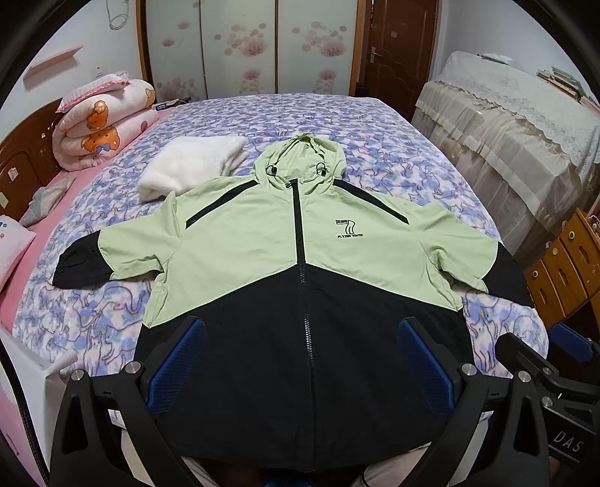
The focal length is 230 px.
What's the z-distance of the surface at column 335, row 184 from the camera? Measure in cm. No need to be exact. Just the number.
54
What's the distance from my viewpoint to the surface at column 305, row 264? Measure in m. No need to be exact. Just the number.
0.41
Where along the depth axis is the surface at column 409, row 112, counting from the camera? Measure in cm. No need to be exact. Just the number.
236
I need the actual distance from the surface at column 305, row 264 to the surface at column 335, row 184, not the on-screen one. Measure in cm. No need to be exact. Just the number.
24
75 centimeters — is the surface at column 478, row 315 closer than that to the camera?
Yes.
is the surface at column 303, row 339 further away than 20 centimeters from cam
Yes.
